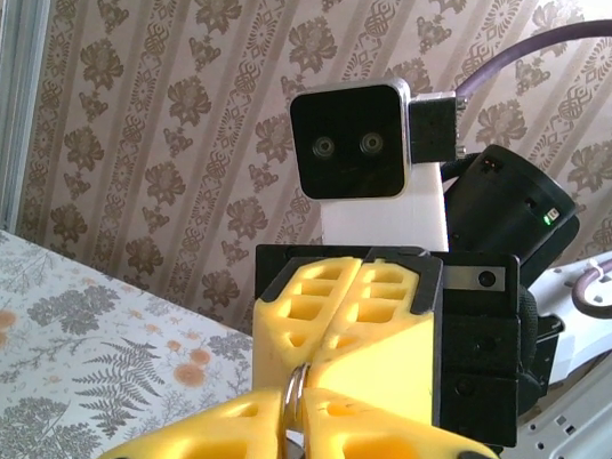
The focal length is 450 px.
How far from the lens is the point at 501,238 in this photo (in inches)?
8.73

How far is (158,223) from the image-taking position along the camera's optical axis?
0.72 metres

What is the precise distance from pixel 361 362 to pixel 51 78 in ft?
2.44

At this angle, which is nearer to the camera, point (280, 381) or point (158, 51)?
point (280, 381)

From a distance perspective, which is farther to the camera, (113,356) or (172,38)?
(172,38)

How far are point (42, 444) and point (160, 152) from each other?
43.0cm

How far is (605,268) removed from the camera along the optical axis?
0.32 metres

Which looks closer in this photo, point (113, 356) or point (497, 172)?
point (497, 172)

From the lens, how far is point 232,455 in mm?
68

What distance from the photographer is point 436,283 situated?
131mm

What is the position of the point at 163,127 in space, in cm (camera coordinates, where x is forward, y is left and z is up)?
(67.3, 21.7, 15.6)

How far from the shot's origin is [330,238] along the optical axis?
189 mm

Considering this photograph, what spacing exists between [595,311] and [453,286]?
17.7 cm

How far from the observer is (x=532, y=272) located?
24.8 cm

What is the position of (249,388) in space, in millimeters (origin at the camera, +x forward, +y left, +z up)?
(592, 77, -216)

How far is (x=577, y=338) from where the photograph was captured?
28.4 cm

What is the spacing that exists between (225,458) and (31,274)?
67.0 cm

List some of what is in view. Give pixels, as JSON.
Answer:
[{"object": "keyring", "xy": [294, 395]}]
